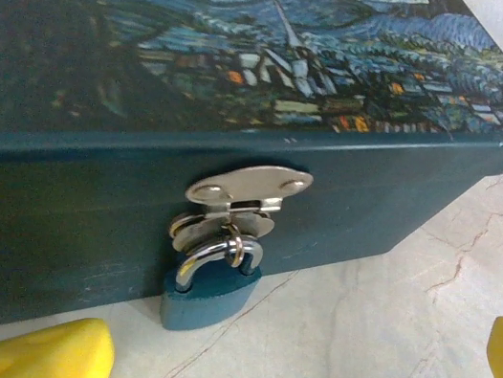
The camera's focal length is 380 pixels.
Splitting the image with a vertical line between the padlock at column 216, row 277 and the Starry Night lid, is the padlock in the right or left part? left
If y grows downward from the top of the photo, does the padlock have a smaller y than the Starry Night lid? no
Starting your eye at the padlock in the image and moving it to the Starry Night lid, does your gaze move left or right? right
